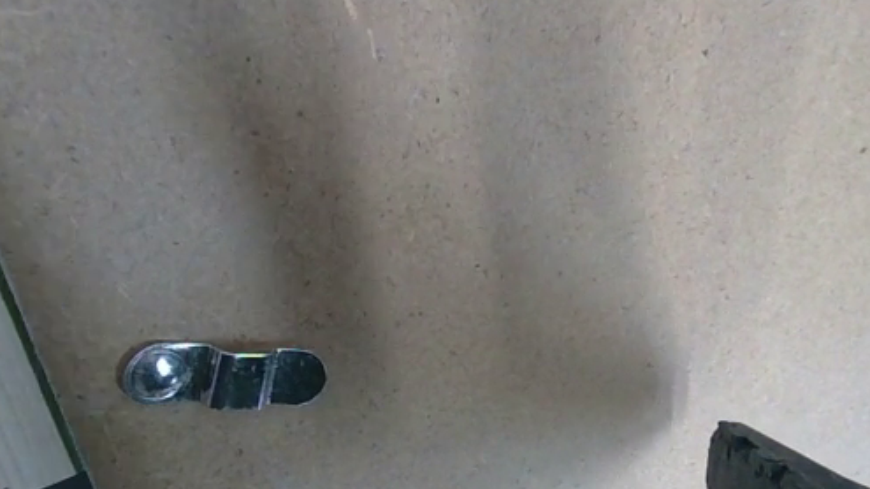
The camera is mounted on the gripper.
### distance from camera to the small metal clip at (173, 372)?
4.5 inches or so.

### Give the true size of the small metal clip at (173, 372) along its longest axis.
around 1.3 inches

